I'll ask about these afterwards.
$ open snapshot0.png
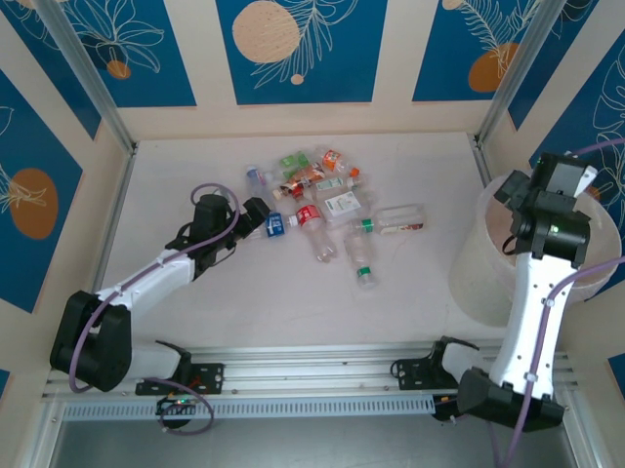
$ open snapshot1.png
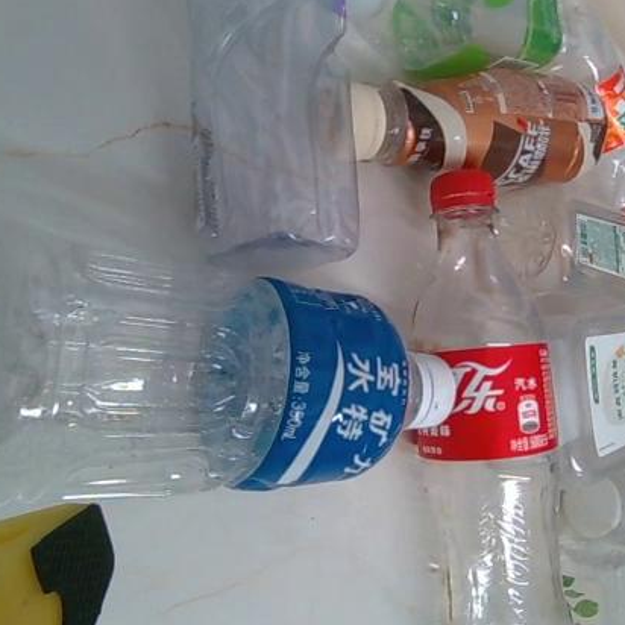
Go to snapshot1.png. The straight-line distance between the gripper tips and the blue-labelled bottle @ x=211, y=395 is 11.9 cm.
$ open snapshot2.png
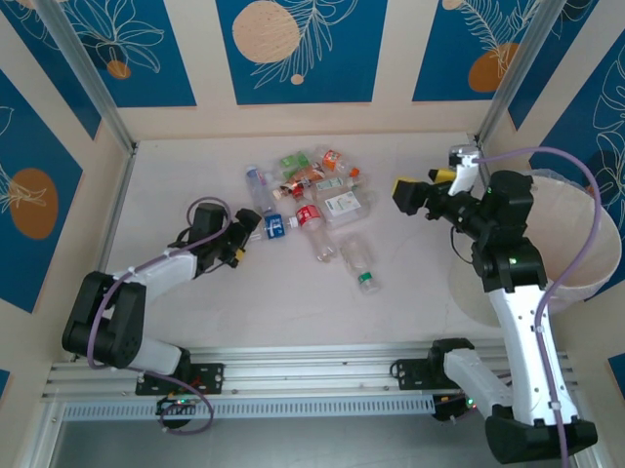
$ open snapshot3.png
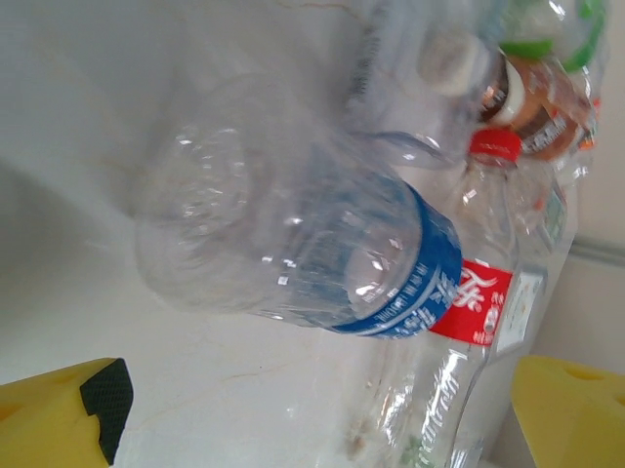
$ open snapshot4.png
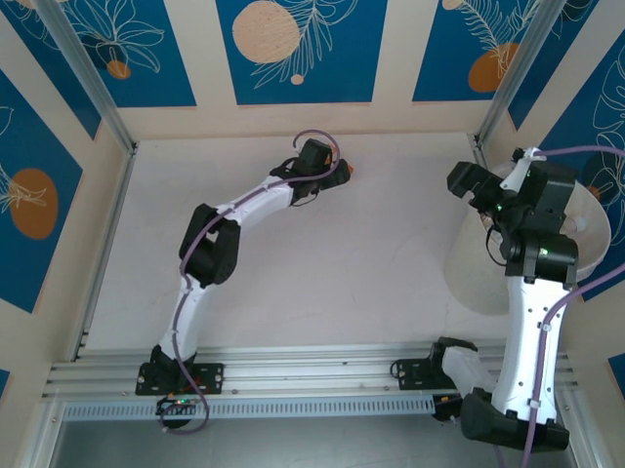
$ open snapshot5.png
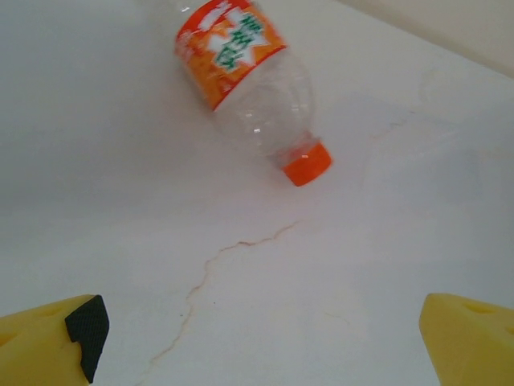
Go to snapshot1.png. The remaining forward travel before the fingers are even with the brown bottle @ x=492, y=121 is 21.6 cm.
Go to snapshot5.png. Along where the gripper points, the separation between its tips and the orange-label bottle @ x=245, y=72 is 10.5 cm.
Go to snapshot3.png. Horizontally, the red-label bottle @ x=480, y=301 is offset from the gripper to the right.
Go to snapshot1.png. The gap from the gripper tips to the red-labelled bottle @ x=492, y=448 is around 15.2 cm.
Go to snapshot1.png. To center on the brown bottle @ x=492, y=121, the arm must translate right.
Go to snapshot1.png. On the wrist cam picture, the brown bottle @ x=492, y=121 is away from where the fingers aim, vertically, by 3.1 cm up.
